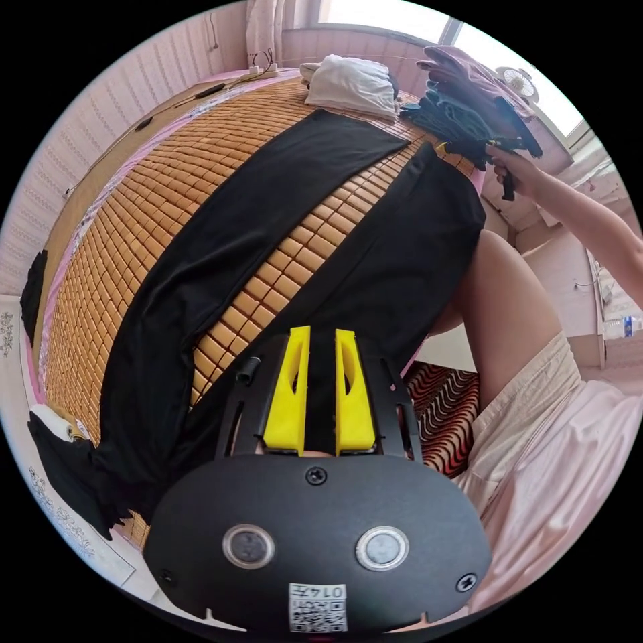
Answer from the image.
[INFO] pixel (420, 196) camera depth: 0.26 m
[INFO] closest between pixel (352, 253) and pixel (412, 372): Pixel (352, 253)
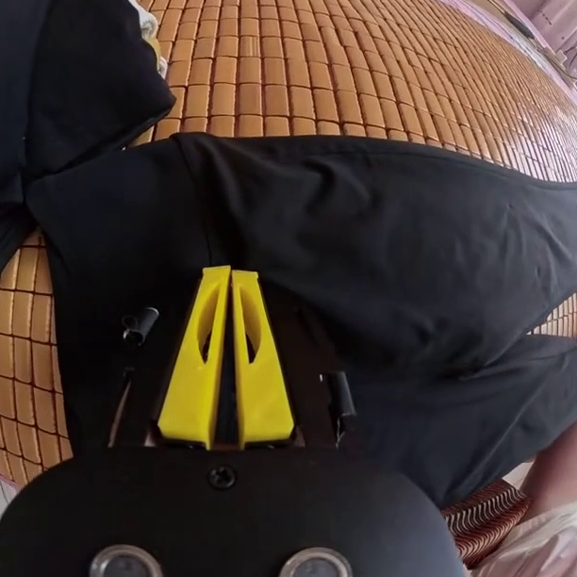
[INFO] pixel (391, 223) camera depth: 0.20 m
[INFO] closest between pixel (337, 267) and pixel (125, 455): Pixel (125, 455)
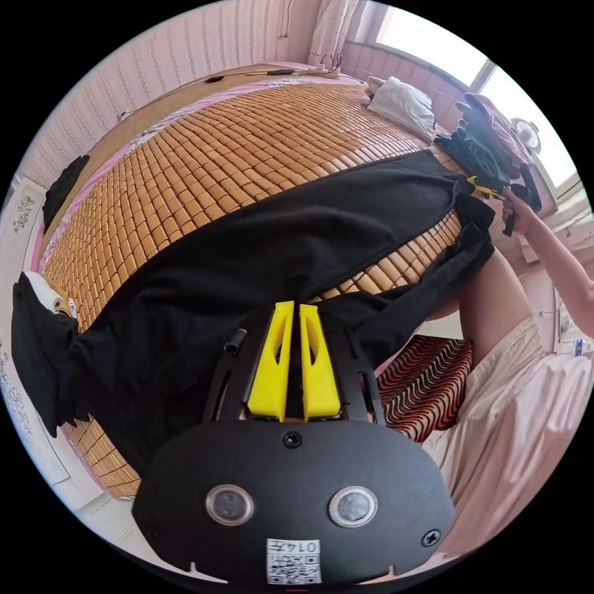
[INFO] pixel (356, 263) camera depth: 0.23 m
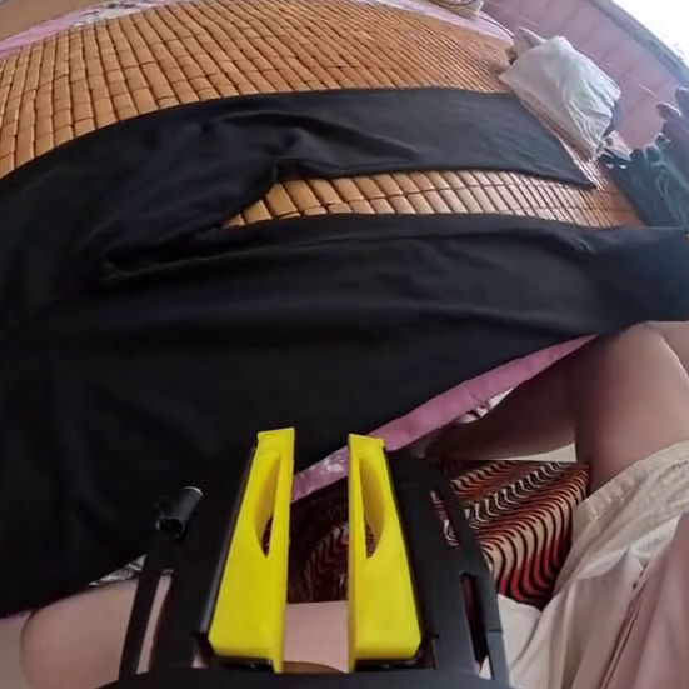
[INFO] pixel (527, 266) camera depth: 0.37 m
